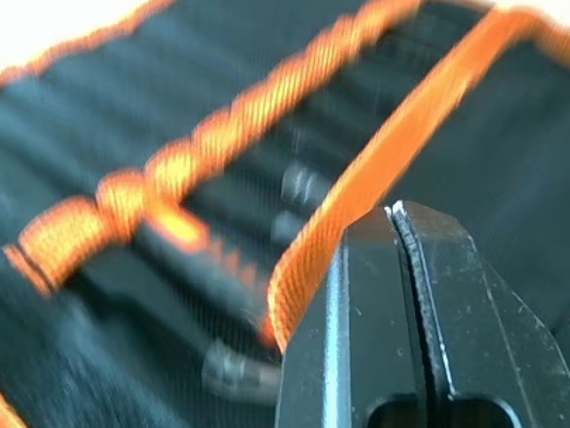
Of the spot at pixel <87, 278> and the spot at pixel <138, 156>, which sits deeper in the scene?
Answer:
the spot at pixel <138, 156>
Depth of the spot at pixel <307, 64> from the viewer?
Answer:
16.9 centimetres
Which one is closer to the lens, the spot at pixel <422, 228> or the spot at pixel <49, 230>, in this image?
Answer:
the spot at pixel <422, 228>
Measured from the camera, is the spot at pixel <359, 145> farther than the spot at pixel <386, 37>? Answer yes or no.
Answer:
no
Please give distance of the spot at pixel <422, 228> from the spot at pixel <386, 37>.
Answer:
12.5 centimetres
